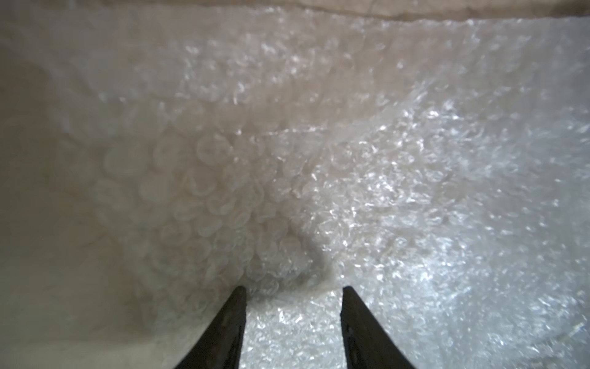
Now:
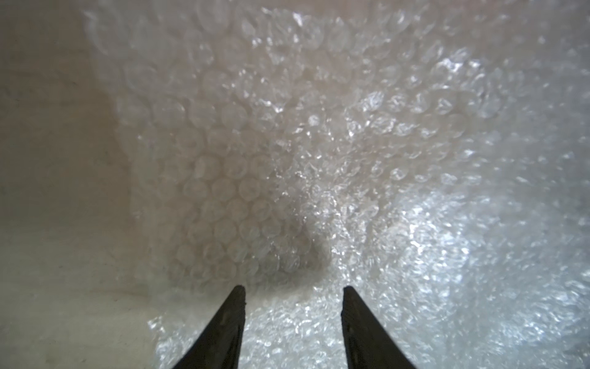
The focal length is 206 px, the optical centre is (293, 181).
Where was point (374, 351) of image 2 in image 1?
on the gripper
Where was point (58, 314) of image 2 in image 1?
out of view
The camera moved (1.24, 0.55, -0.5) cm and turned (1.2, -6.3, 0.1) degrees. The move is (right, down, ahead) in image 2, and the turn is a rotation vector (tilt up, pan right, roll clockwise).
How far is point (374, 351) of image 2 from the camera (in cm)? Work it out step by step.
In image 1: it moves with the camera, so can't triangulate
Estimated depth ≈ 6.2 cm
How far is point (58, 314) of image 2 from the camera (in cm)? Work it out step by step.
In image 1: out of view, so can't triangulate
Estimated depth ≈ 10.0 cm
